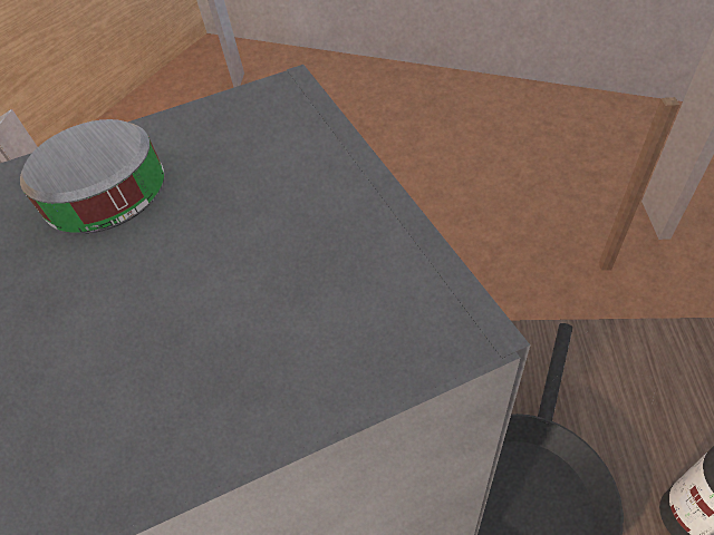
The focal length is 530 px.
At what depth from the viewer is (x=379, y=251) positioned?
30.3cm

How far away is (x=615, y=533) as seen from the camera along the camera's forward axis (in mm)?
708

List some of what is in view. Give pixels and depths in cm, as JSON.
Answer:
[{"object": "can", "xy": [93, 176], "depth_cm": 32.0}]

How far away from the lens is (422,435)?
267 mm

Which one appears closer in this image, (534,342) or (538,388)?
(538,388)

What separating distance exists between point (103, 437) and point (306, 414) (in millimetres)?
97

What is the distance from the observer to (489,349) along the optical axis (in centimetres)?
25.5

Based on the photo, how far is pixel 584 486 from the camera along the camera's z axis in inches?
30.80

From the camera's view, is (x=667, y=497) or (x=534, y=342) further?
(x=534, y=342)

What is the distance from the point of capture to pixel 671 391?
86.8cm

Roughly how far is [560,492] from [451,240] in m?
1.528

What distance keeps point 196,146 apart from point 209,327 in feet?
0.559

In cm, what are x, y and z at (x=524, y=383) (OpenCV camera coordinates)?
(28.4, 19.8, 90.1)

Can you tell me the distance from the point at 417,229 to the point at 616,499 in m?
0.629

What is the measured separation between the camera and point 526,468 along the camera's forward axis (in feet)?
2.645

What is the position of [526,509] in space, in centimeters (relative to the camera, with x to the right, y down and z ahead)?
(24.4, 35.1, 76.8)

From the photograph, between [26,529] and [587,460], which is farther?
[587,460]

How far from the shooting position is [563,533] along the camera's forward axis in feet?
2.443
